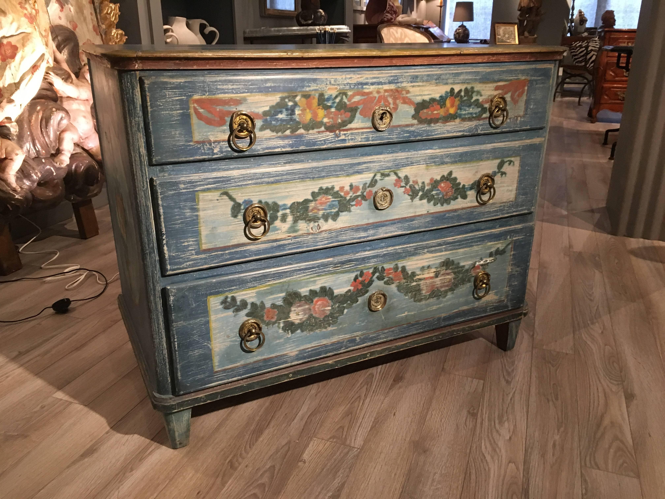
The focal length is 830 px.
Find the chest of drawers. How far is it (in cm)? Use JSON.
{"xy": [314, 203], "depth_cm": 201.9}
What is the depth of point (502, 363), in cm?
240.7
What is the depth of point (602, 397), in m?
2.25
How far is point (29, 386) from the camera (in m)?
2.29
